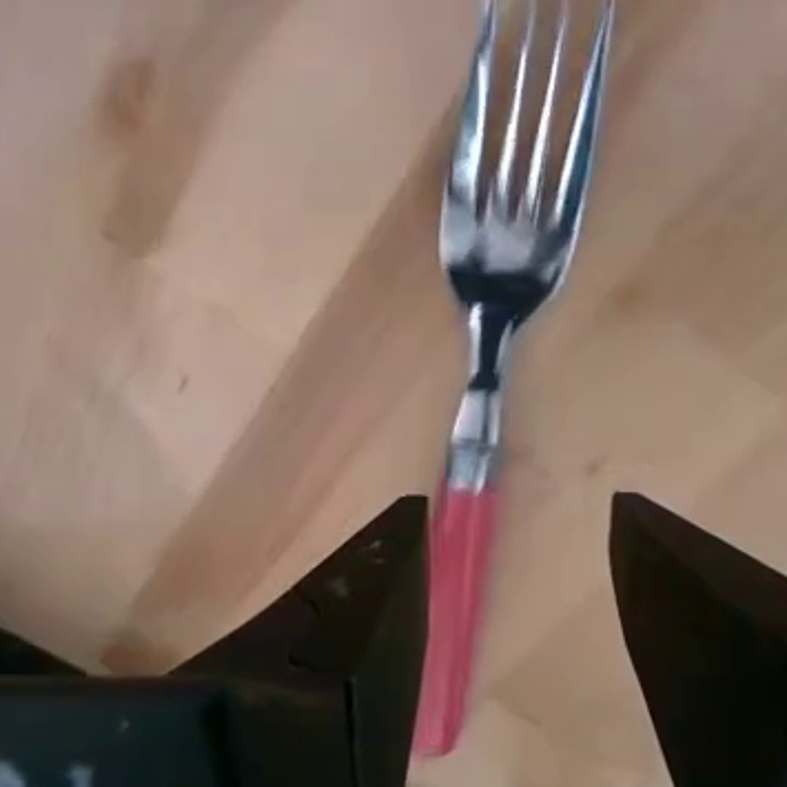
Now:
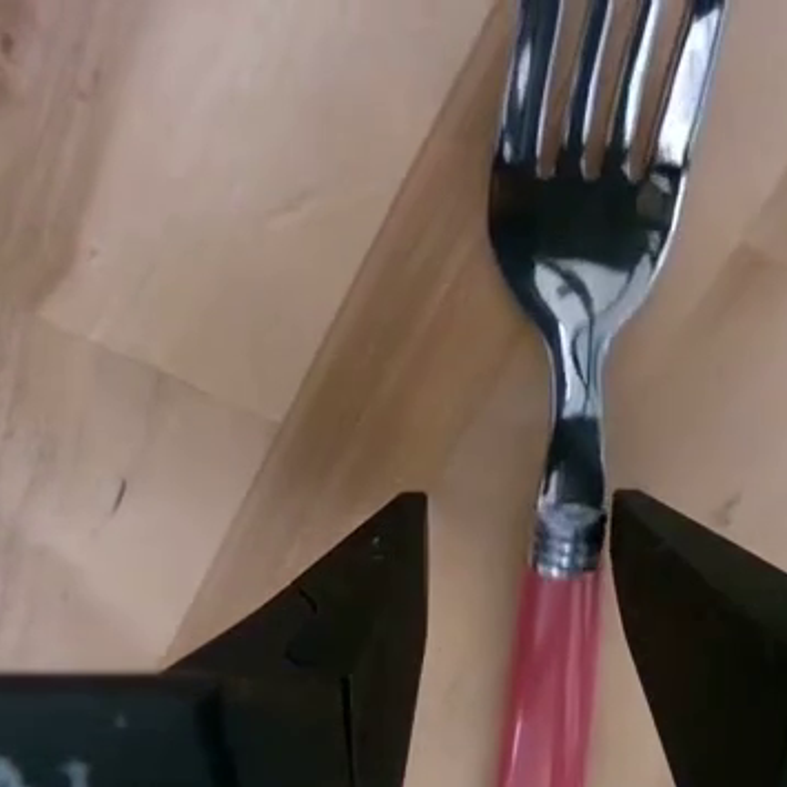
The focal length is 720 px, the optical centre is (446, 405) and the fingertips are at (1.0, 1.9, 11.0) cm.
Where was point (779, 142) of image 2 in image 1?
[656, 209]
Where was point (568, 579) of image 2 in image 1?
[470, 493]
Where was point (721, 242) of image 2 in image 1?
[605, 277]
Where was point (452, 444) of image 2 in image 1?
[402, 386]
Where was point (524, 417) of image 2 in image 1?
[451, 373]
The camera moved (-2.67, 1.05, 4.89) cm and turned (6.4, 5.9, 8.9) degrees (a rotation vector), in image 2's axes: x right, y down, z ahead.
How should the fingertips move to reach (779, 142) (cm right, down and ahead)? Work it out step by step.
Match in image 1: (656, 209)
Lens distortion: small
With the camera's turn undone = (656, 209) rotated by (-6.4, -5.9, -8.9) degrees = (549, 273)
Disparity in x = 549 − 779 = -230 px
Pixels from centre = 549 − 446 = 103 px
Depth = (focal length × move right − pixels from centre × move ahead) / disparity = (720 × (-2.67) − 103 × 4.89) / (-230) = (-1922.4 − 503.67) / (-230) = -2426.07 / (-230) = 10.5 cm
Right of the camera = (x − centre x) × depth / focal length = (779 − 446) × 10.5 / 720 = 4.9 cm
Down from the camera = (y − centre y) × depth / focal length = (142 − 405) × 10.5 / 720 = -3.8 cm
From the fingertips = (right, down, depth) − fingertips = (4.9, -3.8, 10.5) − (1.0, 1.9, 11.0) = (3.9, -5.7, -0.5) cm
Between the fingers? no
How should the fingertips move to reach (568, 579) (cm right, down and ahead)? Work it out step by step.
Match in image 1: (470, 493)
Lens distortion: small
With the camera's turn undone = (470, 493) rotated by (-6.4, -5.9, -8.9) degrees = (416, 577)
Disparity in x = 416 − 568 = -152 px
Pixels from centre = 416 − 446 = -30 px
Depth = (focal length × move right − pixels from centre × move ahead) / disparity = (720 × (-2.67) − (-30) × 4.89) / (-152) = (-1922.4 − (-146.7)) / (-152) = -1775.7 / (-152) = 11.7 cm
Right of the camera = (x − centre x) × depth / focal length = (568 − 446) × 11.7 / 720 = 2.0 cm
Down from the camera = (y − centre y) × depth / focal length = (579 − 405) × 11.7 / 720 = 2.8 cm
From the fingertips = (right, down, depth) − fingertips = (2.0, 2.8, 11.7) − (1.0, 1.9, 11.0) = (1.0, 0.9, 0.7) cm
Between the fingers? maybe
